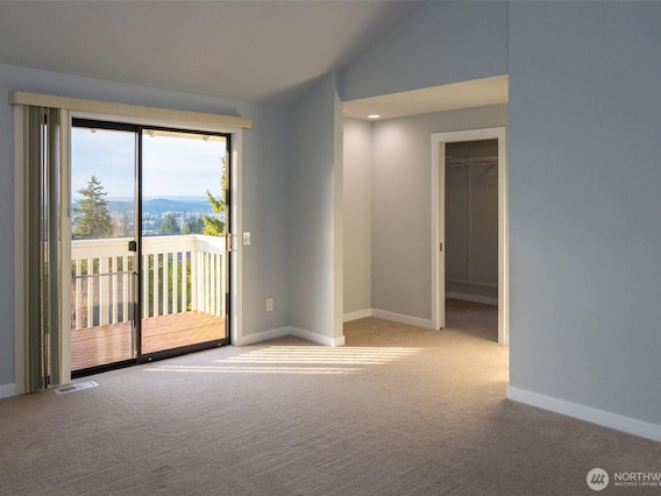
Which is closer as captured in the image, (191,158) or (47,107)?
(47,107)

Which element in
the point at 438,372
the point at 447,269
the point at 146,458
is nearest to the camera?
the point at 146,458

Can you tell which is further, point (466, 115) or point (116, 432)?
point (466, 115)

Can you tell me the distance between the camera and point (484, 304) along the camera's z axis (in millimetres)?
7802

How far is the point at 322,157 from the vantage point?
5410mm

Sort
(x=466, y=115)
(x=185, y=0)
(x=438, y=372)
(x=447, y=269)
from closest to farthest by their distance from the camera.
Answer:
(x=185, y=0), (x=438, y=372), (x=466, y=115), (x=447, y=269)

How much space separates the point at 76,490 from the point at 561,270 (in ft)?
10.2

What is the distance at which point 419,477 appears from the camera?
9.36ft

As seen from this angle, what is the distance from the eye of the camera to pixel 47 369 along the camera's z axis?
4.11 meters

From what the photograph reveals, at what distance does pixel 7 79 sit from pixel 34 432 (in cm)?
238

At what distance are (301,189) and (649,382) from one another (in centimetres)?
344

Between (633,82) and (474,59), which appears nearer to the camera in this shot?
(633,82)

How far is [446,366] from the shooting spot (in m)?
4.76

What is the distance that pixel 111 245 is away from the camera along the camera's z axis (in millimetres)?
4619

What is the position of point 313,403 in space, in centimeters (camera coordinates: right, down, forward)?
(-12, 107, 390)

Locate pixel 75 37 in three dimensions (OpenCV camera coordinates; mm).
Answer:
(-1726, -1419, 3788)

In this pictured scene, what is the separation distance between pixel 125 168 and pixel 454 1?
2.95m

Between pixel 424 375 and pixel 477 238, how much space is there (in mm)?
4097

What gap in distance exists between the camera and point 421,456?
3.09 meters

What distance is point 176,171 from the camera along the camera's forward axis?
507 centimetres

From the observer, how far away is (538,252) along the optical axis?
387 centimetres

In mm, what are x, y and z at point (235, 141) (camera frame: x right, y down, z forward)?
(-901, -1011, 5345)

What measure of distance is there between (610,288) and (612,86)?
48.4 inches
